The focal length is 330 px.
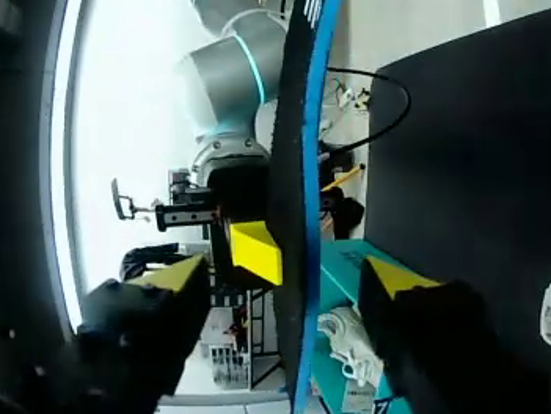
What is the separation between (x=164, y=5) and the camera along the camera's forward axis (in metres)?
2.60

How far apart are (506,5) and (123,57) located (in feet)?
10.02

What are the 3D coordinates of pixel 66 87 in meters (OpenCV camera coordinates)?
(-1.953, -1.013, 2.471)

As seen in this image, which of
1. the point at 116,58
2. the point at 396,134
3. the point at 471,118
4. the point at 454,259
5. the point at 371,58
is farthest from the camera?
the point at 116,58

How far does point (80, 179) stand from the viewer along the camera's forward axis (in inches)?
114.61

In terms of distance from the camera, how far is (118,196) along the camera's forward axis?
2284 mm

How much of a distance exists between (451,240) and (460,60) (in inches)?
11.36

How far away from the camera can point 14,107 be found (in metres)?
2.31

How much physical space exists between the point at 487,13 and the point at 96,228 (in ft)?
11.81

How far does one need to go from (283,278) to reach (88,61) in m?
3.36

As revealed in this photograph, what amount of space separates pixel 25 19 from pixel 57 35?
0.46m

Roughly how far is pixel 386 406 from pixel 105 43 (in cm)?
337.8

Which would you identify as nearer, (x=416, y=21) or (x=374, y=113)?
(x=374, y=113)

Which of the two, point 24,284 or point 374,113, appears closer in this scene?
point 374,113

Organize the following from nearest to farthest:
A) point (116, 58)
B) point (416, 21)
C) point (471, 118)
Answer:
point (471, 118), point (416, 21), point (116, 58)

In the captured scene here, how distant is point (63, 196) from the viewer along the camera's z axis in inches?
104.79

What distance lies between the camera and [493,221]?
389mm

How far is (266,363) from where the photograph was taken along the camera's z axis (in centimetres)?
378.9

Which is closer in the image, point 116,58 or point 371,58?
point 371,58

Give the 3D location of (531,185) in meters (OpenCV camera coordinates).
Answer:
(0.316, -0.009, 0.321)

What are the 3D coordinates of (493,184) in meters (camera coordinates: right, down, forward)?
(0.300, -0.018, 0.386)

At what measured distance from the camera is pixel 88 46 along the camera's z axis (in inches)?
101.38

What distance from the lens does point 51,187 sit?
8.268 ft
